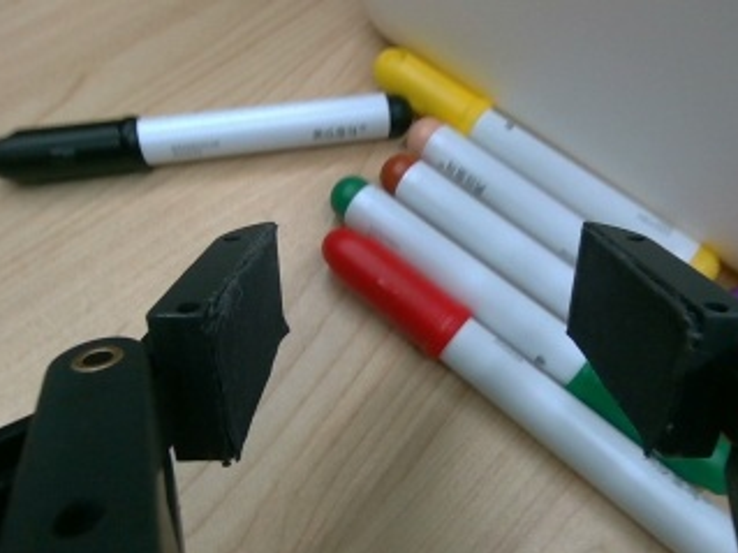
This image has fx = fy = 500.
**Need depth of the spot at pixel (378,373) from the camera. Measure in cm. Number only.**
14.1

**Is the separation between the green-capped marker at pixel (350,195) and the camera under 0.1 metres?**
nope

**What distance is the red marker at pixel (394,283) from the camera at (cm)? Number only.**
13.8

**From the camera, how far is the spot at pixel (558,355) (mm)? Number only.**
130

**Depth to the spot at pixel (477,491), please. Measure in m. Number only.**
0.127

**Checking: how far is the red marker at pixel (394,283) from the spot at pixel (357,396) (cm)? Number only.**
3.3

